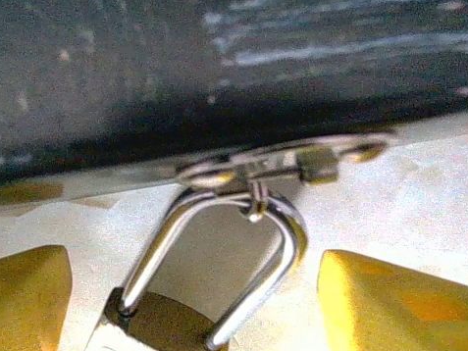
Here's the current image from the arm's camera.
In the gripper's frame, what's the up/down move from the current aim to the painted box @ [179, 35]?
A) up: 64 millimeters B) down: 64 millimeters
A) up: 64 millimeters
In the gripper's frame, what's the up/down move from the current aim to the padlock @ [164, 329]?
down: 18 millimeters
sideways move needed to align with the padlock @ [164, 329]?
left: 8 millimeters
